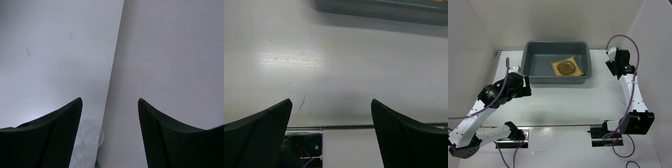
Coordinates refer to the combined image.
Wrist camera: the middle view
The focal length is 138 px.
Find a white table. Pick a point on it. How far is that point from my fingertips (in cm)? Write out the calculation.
Where the fingertips would meet: at (330, 100), depth ≈ 14.9 cm
White table: at (339, 63), depth ≈ 40.1 cm
Ahead = object depth - fingertip depth = 40.1 - 14.9 = 25.2 cm
Right of the fingertips ≈ 1.6 cm
Down from the fingertips ≈ -8.1 cm
Distance = √(ahead² + right² + down²) = √(25.2² + 1.6² + (-8.1)²) = 26.5 cm
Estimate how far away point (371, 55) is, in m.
0.41
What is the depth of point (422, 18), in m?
0.40
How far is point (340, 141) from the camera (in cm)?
42.1
